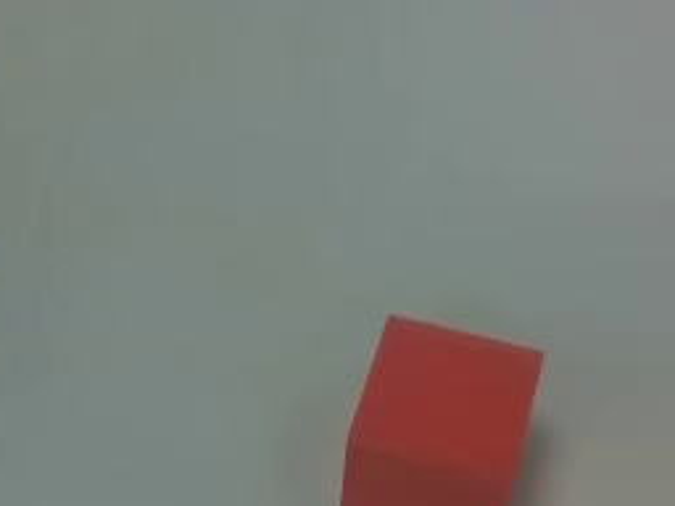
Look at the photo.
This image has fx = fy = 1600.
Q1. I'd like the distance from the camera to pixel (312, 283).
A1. Close to 449 millimetres.

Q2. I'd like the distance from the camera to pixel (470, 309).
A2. Close to 446 millimetres.

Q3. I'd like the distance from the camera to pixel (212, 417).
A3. Close to 415 millimetres.

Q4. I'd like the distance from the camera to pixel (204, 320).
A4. Close to 437 millimetres.

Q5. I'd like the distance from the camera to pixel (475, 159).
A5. Close to 486 millimetres.

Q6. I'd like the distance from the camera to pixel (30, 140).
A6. Close to 480 millimetres.

